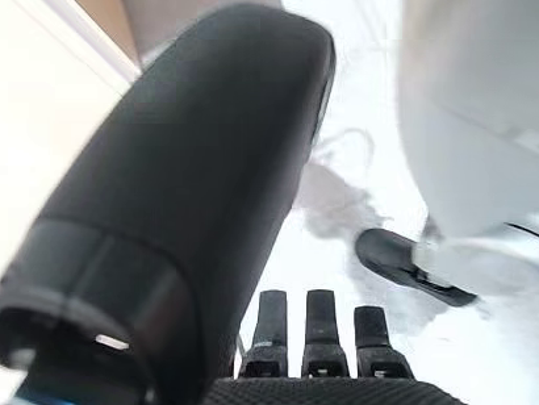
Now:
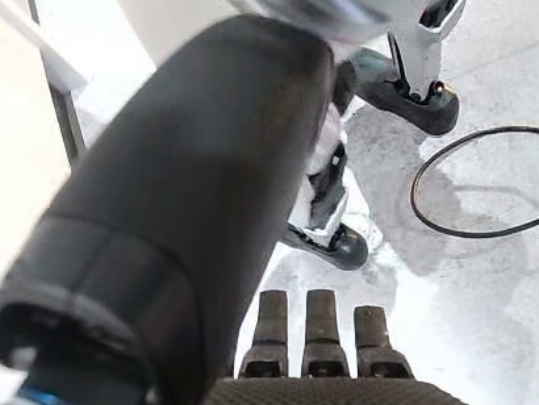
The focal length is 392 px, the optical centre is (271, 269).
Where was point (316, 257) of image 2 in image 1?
[427, 294]
